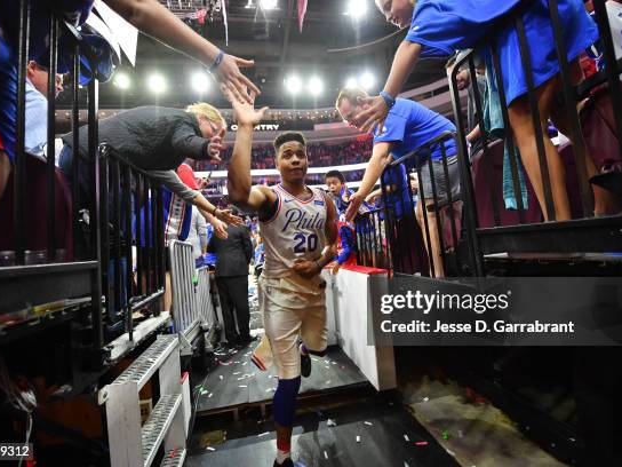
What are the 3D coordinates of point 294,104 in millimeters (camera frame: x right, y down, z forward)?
(-984, -7459, 17526)

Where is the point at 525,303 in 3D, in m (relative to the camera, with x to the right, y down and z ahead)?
(1.20, 0.40, 1.73)

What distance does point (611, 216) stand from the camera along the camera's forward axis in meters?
0.99

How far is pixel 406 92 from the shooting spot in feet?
54.2

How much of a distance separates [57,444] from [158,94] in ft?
51.6

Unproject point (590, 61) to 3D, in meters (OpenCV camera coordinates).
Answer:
(2.21, -1.36, 2.45)

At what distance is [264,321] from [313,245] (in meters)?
0.70

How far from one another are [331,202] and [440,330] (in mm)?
1391

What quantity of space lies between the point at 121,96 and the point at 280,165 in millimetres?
16069

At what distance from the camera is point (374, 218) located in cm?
347

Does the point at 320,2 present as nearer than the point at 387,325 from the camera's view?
No

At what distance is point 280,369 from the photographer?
7.17 feet

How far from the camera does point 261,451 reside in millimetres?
2396

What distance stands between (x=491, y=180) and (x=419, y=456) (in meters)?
2.00

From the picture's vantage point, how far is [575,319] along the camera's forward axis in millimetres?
1427

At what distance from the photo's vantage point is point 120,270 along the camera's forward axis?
1613 millimetres

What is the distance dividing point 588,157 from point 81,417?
3.11 metres

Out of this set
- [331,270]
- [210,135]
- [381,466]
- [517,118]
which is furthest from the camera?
[331,270]

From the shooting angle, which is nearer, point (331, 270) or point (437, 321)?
point (437, 321)

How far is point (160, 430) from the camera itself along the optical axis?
161 cm

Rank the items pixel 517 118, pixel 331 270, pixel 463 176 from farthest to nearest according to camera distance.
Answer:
pixel 331 270
pixel 463 176
pixel 517 118

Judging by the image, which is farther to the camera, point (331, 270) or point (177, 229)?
point (331, 270)

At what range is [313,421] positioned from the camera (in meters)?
2.76
